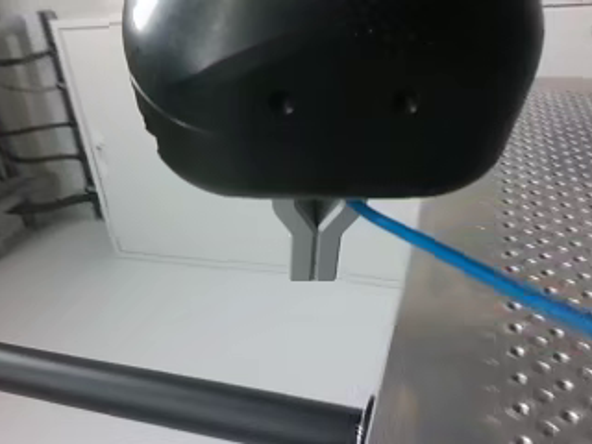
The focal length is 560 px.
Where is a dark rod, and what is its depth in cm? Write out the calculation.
Position in the image: (211, 409)
Opposite edges: (109, 412), (117, 365)
Size in the image = sqrt((117 - 109)^2 + (412 - 365)^2) = 48 px
Physical size ≈ 2.7 cm
Distance from the camera = focal length * physical size / size in the image = 560 * 2.7 / 48 = 31.5 cm
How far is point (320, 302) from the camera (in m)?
1.495
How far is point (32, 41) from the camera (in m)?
1.771
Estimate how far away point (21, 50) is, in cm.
178.3
